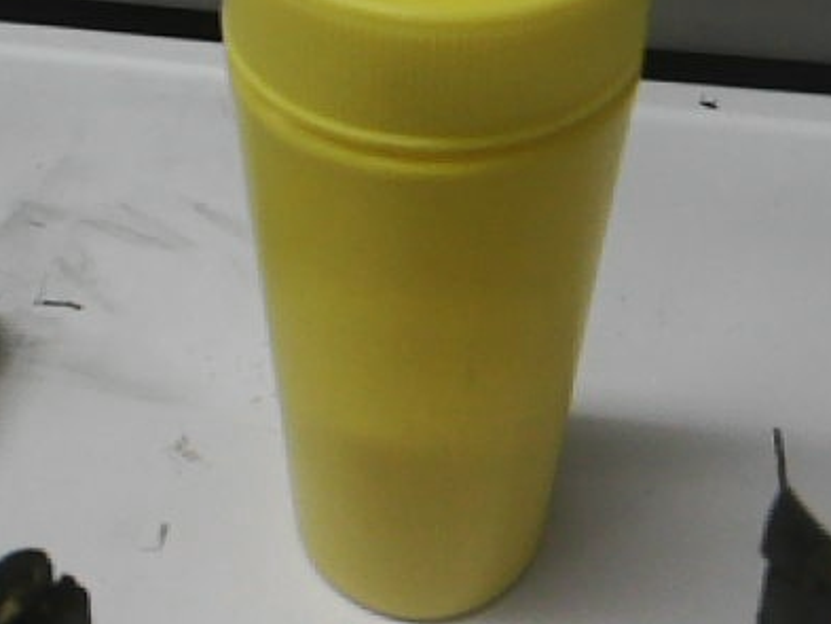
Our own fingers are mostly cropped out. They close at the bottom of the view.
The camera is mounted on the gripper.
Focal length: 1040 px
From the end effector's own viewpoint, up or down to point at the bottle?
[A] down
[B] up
B
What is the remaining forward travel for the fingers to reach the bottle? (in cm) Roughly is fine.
3 cm
